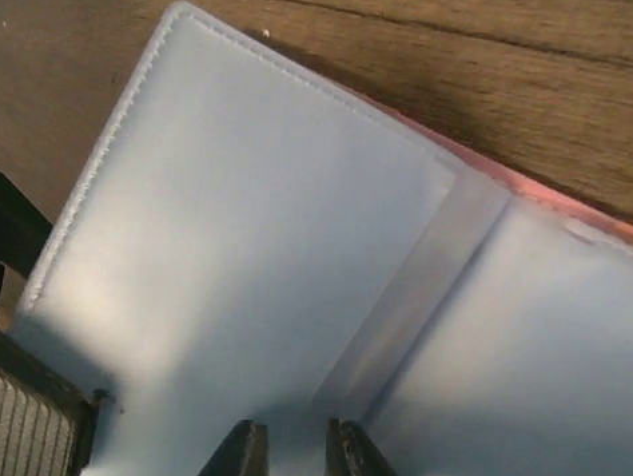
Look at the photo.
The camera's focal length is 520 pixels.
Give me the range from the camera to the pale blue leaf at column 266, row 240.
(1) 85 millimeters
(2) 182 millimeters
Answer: 1
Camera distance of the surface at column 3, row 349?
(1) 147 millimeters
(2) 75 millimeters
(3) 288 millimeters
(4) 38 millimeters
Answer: 2
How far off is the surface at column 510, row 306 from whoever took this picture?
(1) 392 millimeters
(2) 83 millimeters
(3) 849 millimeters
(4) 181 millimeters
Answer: 2
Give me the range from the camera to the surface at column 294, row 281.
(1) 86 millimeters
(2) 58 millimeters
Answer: 1
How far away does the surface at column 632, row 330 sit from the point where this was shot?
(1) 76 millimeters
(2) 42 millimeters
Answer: 1
